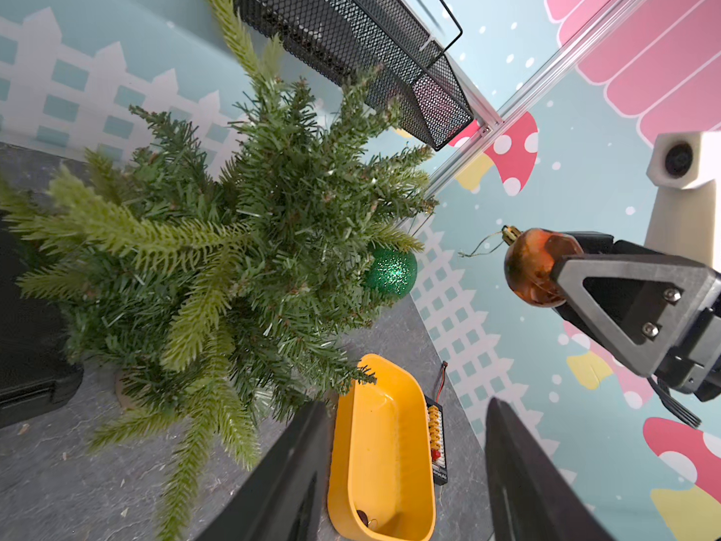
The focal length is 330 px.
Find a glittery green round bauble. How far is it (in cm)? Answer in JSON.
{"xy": [392, 275], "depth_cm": 27.0}
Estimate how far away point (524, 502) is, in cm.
6.8
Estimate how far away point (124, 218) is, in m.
0.141
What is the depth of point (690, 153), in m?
0.197
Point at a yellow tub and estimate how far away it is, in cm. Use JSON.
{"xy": [382, 471], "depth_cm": 54.4}
